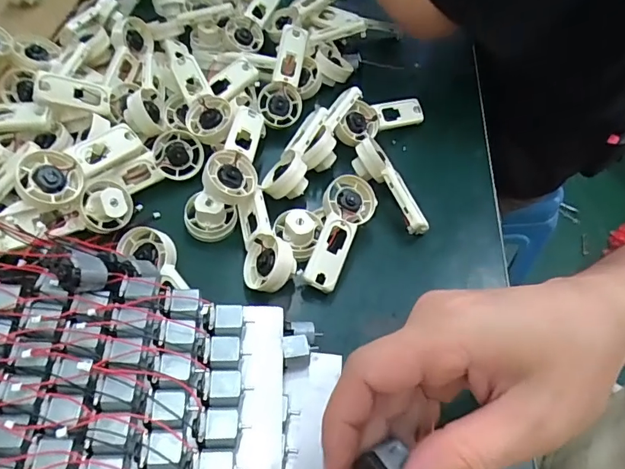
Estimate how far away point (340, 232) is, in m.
0.33
